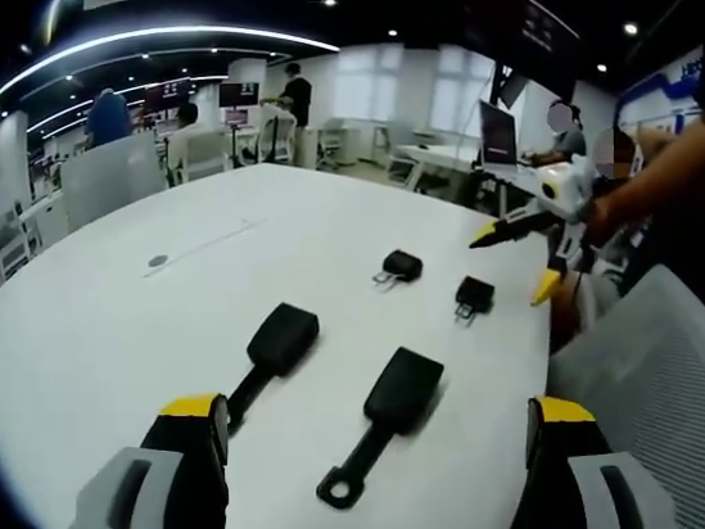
How much extra distance from the camera does point (x=387, y=356) have compared with point (x=278, y=484)? Use millimetres.
118

Which lies at the greater depth: point (x=424, y=85) or point (x=190, y=297)?
point (x=424, y=85)

Tell me how far into the scene point (x=244, y=283) sits, measured from the camera. Use millimetres.
361

Distance of point (x=269, y=304) from the lens? Use millimetres.
328

I need to know: is point (x=417, y=294) over 300mm from the camera? (yes/no)
yes

How far is it from point (x=244, y=283) over to point (x=278, y=484)? Use millimetres.
269

Estimate the real-world distance between point (x=190, y=297) and point (x=417, y=294). Use millimetres.
315

